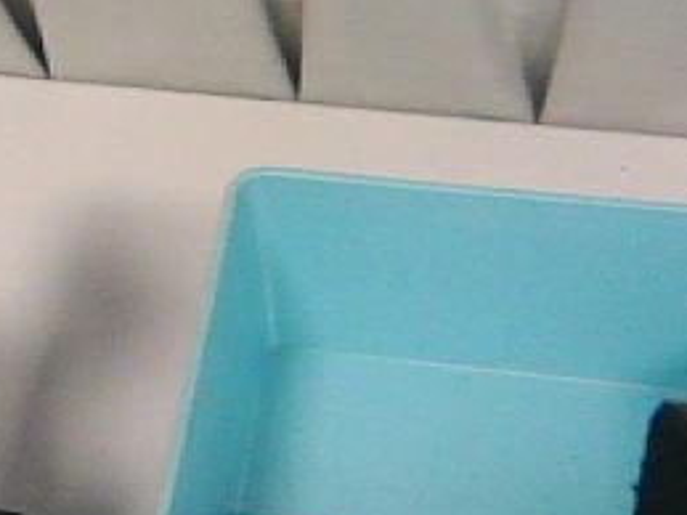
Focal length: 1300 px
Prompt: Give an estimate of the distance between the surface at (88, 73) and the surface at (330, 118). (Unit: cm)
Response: 12.3cm

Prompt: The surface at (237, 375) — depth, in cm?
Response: 48.4cm

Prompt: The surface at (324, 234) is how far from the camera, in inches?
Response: 19.4in

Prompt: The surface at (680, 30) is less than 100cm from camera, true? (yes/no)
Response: Yes

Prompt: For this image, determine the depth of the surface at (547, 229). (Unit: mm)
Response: 476mm

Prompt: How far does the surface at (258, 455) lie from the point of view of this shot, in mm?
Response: 514mm

